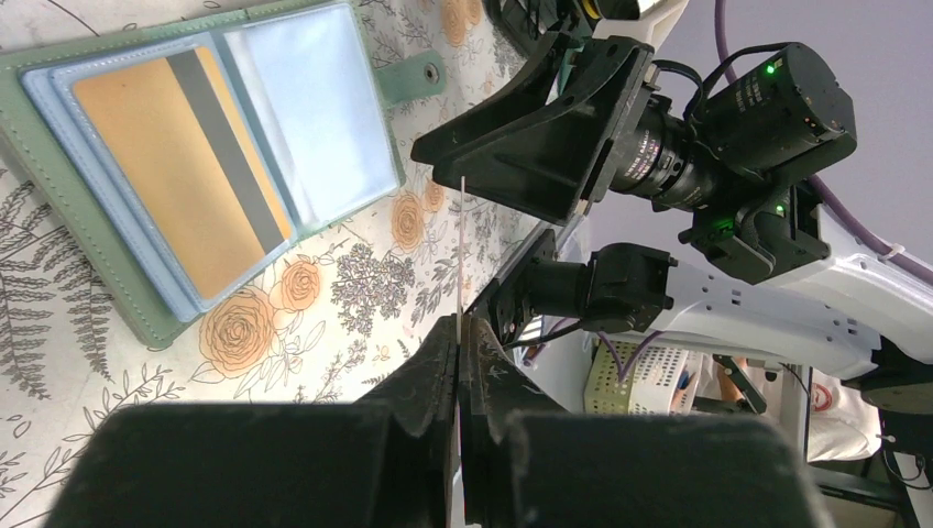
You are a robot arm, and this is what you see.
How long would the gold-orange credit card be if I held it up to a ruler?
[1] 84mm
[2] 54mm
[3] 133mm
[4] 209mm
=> [1]
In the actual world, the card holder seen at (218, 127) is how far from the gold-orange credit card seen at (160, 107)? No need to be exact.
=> 23mm
